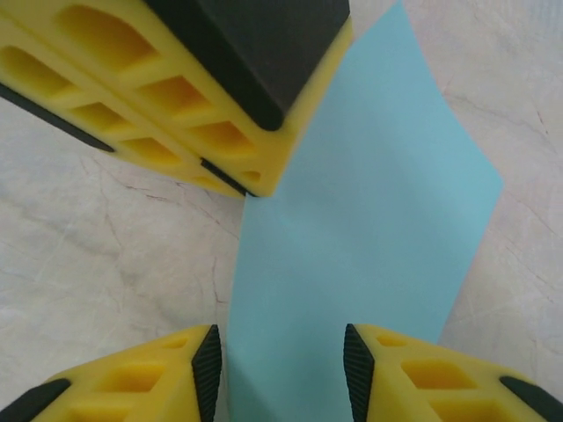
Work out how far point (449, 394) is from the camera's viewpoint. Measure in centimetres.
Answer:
5.7 cm
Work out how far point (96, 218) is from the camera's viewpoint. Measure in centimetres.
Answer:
12.6 cm
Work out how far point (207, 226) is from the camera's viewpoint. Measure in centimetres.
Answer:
13.4 cm
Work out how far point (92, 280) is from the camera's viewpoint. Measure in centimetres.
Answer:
11.7 cm
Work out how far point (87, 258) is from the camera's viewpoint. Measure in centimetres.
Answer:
11.9 cm
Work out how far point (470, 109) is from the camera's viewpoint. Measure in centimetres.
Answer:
20.0 cm
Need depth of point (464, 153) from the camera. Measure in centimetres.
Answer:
17.2 cm
